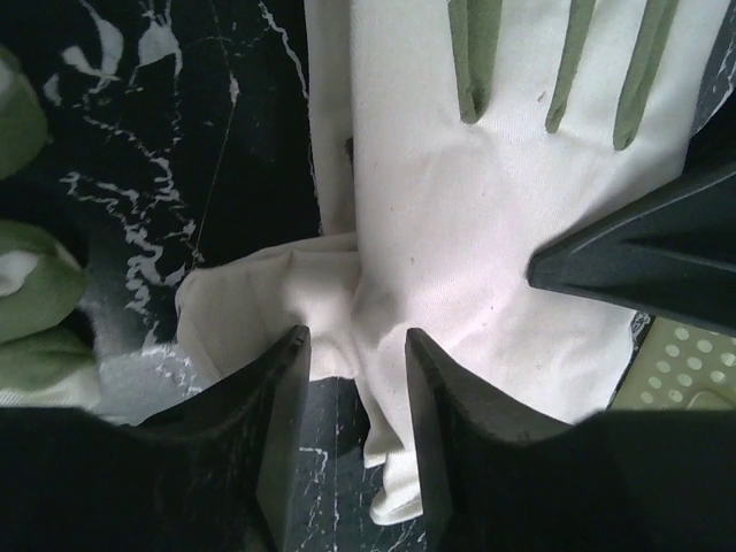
Q: What left-right shift would put the TCP in line with the glove near (483, 229) (mm)? Tell me briefly.
A: It comes to 43 mm to the right.
Q: At what distance from the camera does the glove near (483, 229) appear (mm)? Tell me briefly.
A: Somewhere near 155 mm.
